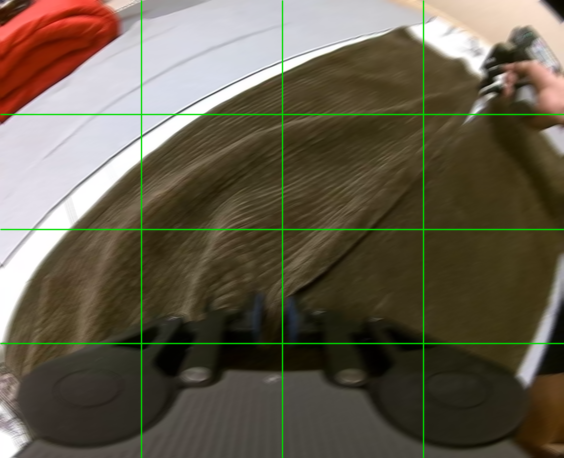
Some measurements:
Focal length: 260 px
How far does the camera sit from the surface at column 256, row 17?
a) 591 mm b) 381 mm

b)

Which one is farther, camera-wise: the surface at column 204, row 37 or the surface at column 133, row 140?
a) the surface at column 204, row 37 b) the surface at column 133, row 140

a)

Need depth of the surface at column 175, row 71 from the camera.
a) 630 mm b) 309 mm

b)

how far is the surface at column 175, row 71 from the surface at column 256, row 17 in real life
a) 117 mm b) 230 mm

b)

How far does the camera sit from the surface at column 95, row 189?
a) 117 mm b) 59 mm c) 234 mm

c)

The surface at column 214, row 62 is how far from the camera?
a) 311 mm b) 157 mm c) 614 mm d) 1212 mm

a)

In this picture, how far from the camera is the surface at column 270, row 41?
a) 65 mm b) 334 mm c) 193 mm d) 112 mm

b)

